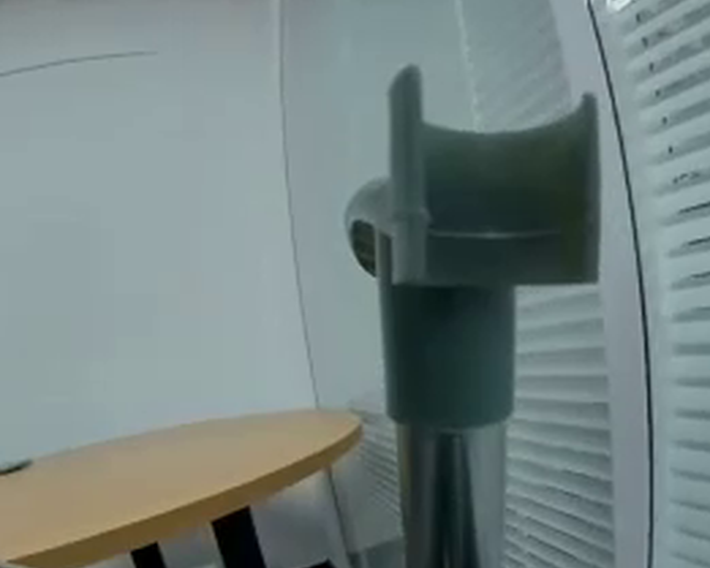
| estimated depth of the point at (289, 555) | 1075 mm |
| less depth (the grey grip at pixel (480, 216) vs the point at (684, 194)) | the grey grip at pixel (480, 216) |
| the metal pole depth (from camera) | 63 mm |
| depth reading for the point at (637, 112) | 239 mm |
